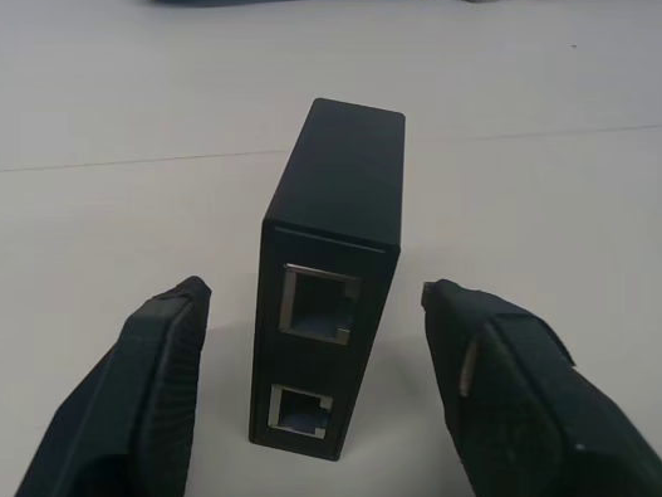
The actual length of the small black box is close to 8.2 cm.
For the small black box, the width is 2.1 cm.
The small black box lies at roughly 8.3 cm from the camera.
